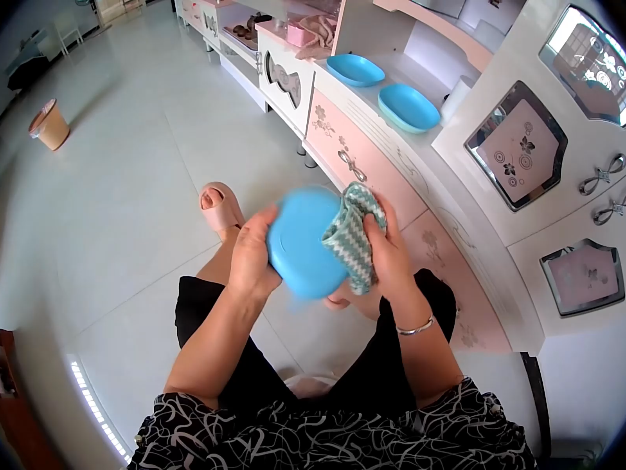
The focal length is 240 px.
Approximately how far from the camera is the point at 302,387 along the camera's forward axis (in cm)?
45.8

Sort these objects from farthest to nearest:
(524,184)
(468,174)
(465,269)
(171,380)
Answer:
(465,269), (468,174), (524,184), (171,380)

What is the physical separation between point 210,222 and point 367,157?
17.66 inches

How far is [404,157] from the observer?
45.4cm

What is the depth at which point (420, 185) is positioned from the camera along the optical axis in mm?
455

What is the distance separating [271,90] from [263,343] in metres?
0.879

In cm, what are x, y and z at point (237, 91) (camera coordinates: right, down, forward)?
(-36.0, -69.8, 97.4)

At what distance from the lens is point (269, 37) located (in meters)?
0.561

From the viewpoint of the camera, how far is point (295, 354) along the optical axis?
2.140 ft

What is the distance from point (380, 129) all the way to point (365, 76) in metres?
0.144

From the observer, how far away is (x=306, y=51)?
1.522 feet

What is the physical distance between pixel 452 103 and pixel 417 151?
142 millimetres

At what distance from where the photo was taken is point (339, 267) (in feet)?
0.927

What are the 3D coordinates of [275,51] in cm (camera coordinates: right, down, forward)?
(-11.6, -58.5, 59.6)

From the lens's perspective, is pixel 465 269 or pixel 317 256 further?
pixel 465 269

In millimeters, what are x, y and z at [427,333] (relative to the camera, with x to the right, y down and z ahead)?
(143, 123, 257)

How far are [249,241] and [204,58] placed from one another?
1493 millimetres

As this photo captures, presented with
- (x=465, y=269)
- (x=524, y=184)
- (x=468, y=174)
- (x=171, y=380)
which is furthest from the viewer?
(x=465, y=269)

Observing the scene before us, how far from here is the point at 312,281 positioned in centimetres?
27.7

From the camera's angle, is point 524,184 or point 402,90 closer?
point 524,184

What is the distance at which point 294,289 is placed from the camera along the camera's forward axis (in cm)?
28.4

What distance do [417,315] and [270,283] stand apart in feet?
0.599
